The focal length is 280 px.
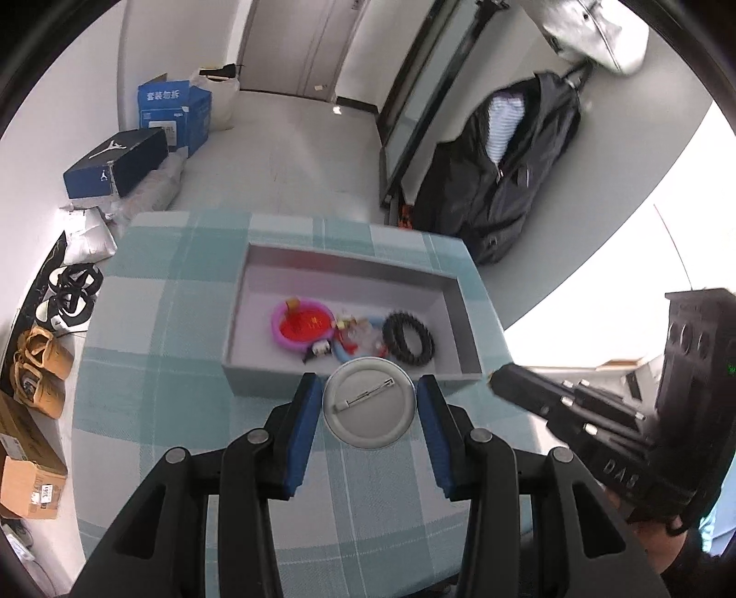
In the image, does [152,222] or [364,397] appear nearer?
[364,397]

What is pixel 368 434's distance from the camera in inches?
4.51

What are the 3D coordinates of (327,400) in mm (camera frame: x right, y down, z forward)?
(-17, 38, 119)

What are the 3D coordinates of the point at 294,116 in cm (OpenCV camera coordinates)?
(-46.9, -126.4, 145.5)

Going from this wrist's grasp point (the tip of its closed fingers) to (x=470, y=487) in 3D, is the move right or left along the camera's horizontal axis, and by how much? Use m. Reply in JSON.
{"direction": "right", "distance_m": 0.028}

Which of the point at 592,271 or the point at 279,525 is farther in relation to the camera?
the point at 592,271

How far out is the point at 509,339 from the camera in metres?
0.56

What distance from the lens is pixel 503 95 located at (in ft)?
0.98

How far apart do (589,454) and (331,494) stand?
0.556 feet

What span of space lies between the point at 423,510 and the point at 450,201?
18.56 inches

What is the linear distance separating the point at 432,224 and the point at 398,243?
0.23m

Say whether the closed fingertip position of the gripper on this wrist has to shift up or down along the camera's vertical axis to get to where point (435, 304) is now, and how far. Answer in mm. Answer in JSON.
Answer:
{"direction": "up", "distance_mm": 44}

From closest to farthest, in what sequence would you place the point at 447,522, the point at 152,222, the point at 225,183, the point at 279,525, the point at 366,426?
the point at 366,426 → the point at 279,525 → the point at 447,522 → the point at 152,222 → the point at 225,183

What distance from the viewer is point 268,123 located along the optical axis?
4.295 feet

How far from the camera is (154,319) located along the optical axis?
19.2 cm

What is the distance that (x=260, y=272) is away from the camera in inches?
8.58

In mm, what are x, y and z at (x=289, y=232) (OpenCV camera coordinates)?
(-85, -89, 292)

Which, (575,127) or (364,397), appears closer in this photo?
(364,397)

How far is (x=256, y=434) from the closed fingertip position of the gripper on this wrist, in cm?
6.3

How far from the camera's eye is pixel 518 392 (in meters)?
0.14

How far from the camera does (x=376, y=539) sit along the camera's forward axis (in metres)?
0.16

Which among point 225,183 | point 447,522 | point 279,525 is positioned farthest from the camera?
point 225,183

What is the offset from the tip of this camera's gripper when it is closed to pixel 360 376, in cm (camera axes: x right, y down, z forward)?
(-0.3, -0.7, -0.7)

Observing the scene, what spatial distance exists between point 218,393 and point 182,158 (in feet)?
3.54

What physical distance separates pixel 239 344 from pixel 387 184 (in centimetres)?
109.9

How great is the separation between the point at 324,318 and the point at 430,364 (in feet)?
0.35

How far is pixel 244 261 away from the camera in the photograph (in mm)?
182
